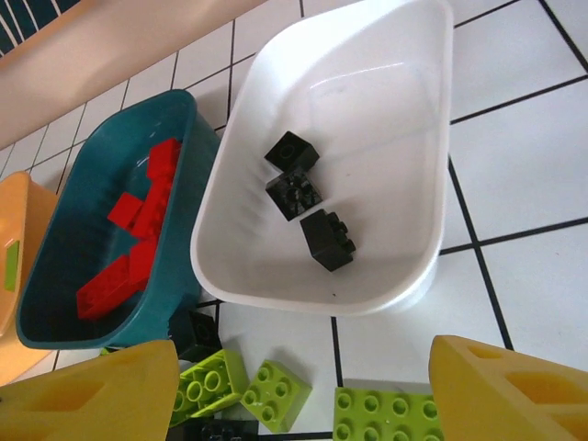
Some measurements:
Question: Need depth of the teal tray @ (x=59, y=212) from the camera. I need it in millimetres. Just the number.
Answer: 356

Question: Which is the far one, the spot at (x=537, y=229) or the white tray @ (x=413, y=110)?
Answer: white tray @ (x=413, y=110)

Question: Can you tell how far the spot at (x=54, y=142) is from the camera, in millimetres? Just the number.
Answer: 595

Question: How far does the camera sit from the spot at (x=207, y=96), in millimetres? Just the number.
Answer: 441

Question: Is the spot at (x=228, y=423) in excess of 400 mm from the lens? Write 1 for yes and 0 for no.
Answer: 0

